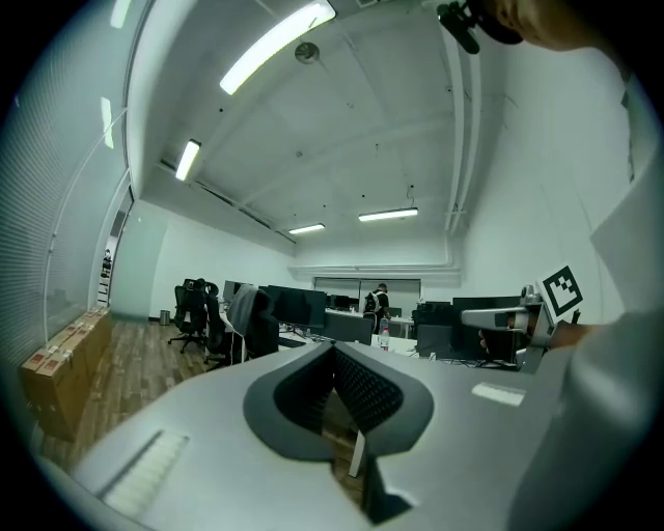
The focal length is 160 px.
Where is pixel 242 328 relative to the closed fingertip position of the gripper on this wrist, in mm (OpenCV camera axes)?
(-589, 374, 815)

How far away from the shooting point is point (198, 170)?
2.595 m

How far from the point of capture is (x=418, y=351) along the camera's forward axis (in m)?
0.990

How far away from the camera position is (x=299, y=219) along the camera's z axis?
472.9cm

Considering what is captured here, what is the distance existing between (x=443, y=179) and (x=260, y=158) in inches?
137.46

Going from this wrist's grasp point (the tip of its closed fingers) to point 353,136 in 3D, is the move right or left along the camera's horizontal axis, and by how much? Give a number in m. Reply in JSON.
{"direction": "right", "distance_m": 0.357}

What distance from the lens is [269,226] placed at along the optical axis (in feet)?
16.690

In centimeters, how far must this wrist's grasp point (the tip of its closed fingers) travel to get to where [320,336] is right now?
150.2

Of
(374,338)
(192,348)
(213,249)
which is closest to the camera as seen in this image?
(374,338)

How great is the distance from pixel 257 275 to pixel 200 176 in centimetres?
318.0

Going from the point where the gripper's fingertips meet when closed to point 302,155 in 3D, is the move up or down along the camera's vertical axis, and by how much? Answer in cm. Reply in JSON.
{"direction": "up", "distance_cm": 197.4}

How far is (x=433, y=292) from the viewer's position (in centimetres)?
345.2

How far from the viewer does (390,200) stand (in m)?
3.295

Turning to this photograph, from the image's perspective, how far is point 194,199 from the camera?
9.883 ft

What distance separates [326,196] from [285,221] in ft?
6.457

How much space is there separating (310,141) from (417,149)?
1716 mm

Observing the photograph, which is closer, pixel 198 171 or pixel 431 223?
pixel 198 171

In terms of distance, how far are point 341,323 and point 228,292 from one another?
2.388m

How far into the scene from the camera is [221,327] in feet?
5.203

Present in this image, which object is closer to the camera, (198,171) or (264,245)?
(198,171)

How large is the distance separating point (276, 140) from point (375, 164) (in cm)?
175.0

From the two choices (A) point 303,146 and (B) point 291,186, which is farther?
(B) point 291,186

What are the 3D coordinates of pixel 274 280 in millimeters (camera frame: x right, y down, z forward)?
(-1862, 544, 5124)

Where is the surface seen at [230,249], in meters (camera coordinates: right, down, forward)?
(-2.723, -0.420, 3.902)

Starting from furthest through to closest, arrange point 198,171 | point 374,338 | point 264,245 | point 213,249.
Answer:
point 264,245 > point 213,249 > point 198,171 > point 374,338

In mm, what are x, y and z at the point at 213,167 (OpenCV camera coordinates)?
(-2609, -2190, 2696)

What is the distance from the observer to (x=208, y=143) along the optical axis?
1.988 meters
